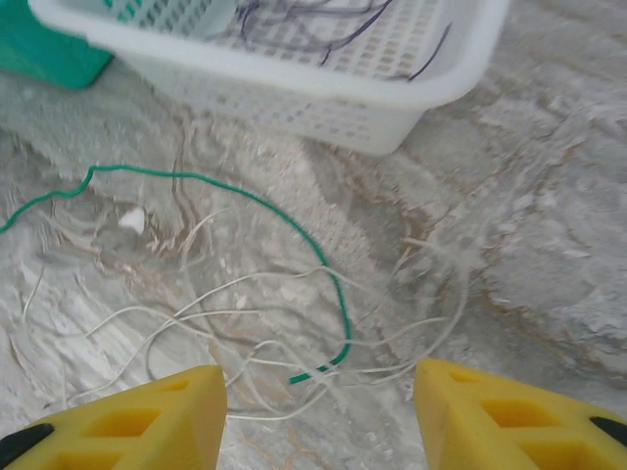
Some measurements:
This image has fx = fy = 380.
relative position of the white basket seen at (349, 93) wrt fingertips in gripper coords
[cm]

1.5 cm to the right / 5.7 cm up / 11.2 cm forward

relative position of the teal basket seen at (49, 56) wrt fingertips in gripper coords
[cm]

19.8 cm to the left / 7.2 cm up / 24.4 cm forward

